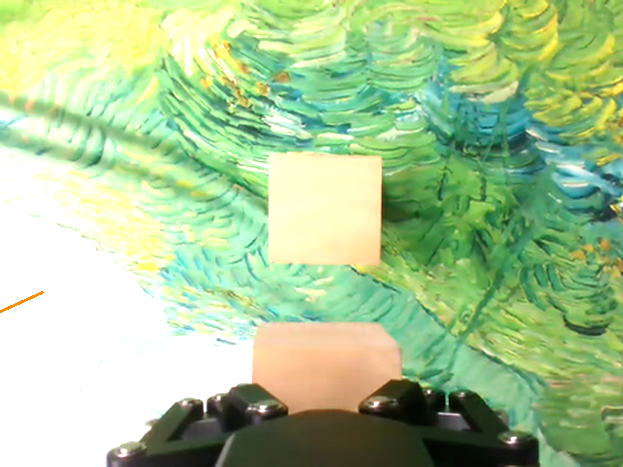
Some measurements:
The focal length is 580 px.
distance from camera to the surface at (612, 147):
525 mm
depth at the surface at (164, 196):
553 mm
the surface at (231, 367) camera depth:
559 mm
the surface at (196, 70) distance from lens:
545 mm
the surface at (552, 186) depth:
530 mm
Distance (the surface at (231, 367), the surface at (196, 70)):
279 mm
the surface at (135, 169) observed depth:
552 mm
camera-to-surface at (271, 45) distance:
539 mm
